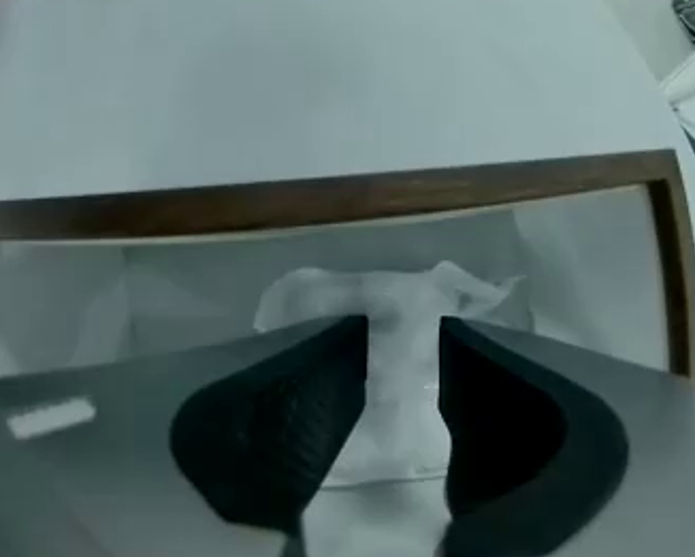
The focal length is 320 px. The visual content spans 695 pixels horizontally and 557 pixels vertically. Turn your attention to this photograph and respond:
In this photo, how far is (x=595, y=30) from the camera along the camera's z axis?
132 millimetres

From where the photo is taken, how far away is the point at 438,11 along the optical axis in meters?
0.133

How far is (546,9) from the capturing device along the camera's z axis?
0.132 metres

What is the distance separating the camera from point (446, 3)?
133mm

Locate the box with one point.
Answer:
(299, 199)

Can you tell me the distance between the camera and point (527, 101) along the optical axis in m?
0.141

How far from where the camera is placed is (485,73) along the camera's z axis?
5.45 inches
